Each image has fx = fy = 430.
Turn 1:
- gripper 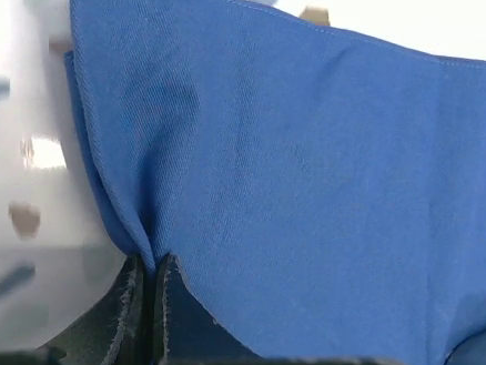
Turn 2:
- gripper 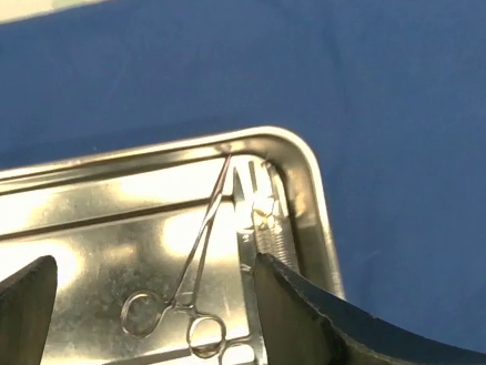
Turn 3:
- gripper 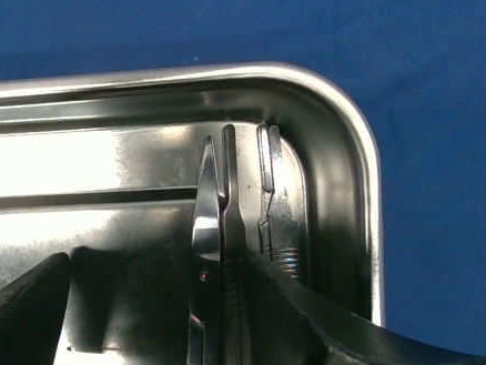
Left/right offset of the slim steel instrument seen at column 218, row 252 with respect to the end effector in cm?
right: 2.0 centimetres

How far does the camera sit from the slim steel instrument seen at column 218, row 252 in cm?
13.4 centimetres

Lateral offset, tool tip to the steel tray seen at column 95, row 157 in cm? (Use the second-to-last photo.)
left: 4.1 centimetres

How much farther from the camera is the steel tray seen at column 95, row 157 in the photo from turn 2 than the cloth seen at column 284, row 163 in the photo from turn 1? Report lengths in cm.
8.0 centimetres

